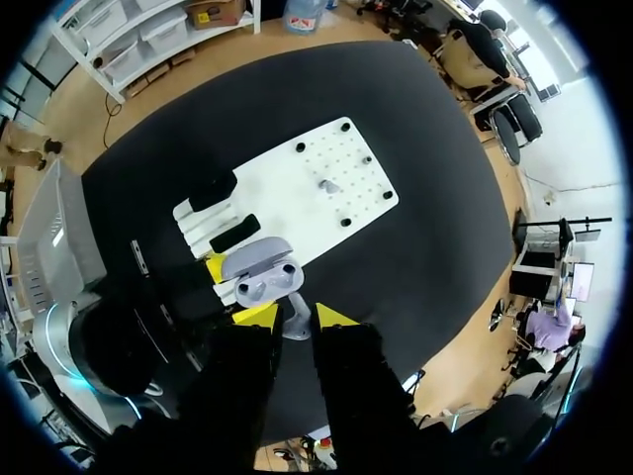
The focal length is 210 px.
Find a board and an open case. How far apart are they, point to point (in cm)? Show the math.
Board: pixel (298, 193), depth ≈ 27.5 cm
Open case: pixel (265, 280), depth ≈ 13.7 cm
Gap in the image plane ≈ 8.5 cm
Depth gap = 27.5 - 13.7 = 13.8 cm
Straight-line distance = sqrt(gap in the image plane^2 + depth gap^2) = sqrt(8.5^2 + 13.8^2) = 16.2 cm
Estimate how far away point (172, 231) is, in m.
0.254
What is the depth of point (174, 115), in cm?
25.5
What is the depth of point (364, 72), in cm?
30.6
